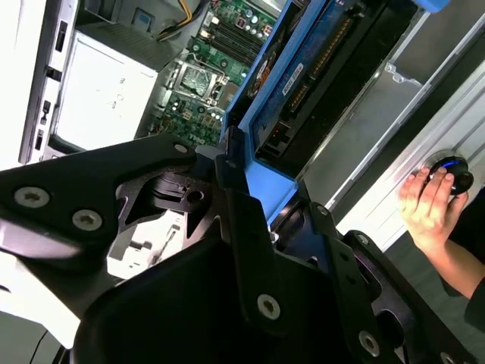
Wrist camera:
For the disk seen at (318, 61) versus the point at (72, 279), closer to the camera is the point at (72, 279).
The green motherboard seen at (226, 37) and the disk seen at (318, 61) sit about 0.309 m from each other.
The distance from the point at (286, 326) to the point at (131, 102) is 0.289 m.
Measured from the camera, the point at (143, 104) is 0.303 m away.
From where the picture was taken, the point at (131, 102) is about 0.302 m away.
